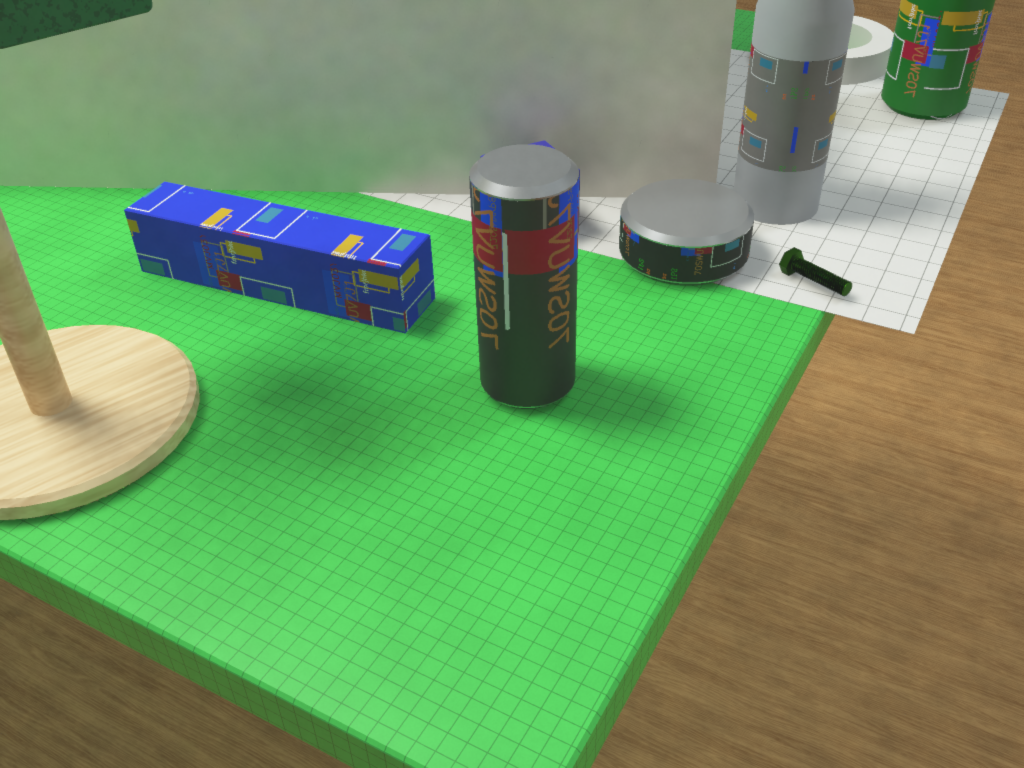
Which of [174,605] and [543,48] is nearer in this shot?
[174,605]

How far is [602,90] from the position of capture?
689 mm

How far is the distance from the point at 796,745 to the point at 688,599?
0.926 feet

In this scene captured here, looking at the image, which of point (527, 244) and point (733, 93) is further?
point (733, 93)

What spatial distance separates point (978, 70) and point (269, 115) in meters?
3.122

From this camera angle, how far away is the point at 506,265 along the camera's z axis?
49.6 cm

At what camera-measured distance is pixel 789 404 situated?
6.507 ft

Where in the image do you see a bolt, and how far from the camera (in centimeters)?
(813, 272), 63.6 centimeters

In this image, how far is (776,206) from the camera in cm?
69.5

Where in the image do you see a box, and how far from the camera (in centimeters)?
(285, 255), 61.3 centimeters

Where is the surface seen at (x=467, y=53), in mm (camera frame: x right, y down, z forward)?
(-30, -221, 681)

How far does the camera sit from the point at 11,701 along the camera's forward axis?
4.915ft

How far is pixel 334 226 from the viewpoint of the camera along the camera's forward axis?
62.2 cm

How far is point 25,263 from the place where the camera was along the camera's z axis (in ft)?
2.254

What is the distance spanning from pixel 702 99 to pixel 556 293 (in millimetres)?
254

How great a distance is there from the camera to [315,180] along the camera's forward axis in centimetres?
75.1

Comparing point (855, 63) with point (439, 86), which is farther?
point (855, 63)

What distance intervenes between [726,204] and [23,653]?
1.375 metres

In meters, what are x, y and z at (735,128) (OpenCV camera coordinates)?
(0.180, -0.206, 0.824)
